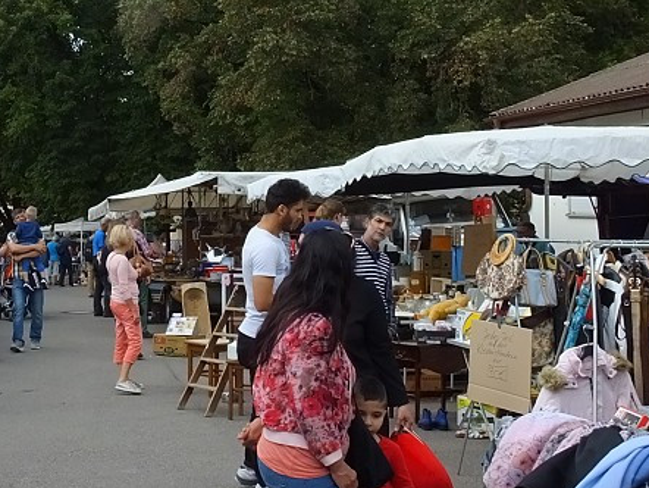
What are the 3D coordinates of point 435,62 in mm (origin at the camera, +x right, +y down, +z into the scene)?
(2305, -3890, 22664)

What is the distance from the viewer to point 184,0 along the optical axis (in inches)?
994

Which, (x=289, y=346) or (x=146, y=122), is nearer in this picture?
(x=289, y=346)

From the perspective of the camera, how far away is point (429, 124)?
23642 millimetres

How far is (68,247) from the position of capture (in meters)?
45.2

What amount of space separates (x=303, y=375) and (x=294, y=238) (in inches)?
164

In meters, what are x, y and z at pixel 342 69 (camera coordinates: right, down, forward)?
(0.36, -3.80, 22.77)

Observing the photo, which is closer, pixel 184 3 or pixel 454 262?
pixel 454 262

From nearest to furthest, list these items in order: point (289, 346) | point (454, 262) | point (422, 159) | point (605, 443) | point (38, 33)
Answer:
point (605, 443), point (289, 346), point (422, 159), point (454, 262), point (38, 33)

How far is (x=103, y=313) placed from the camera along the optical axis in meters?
21.9

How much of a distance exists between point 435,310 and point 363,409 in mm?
5551

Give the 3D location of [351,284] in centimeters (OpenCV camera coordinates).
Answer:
(10, 15, 403)

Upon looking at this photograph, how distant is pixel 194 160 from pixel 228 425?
24479 mm

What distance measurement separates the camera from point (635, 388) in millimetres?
5649

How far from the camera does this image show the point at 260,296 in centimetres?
573

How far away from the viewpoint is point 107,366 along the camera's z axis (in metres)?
13.3

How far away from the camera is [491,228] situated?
46.3ft

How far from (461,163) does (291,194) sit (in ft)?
11.4

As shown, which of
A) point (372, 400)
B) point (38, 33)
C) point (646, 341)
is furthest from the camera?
point (38, 33)

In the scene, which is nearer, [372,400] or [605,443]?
[605,443]

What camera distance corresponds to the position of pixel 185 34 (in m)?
27.5

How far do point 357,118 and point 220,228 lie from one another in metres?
4.01

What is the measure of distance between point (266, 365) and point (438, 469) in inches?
50.9
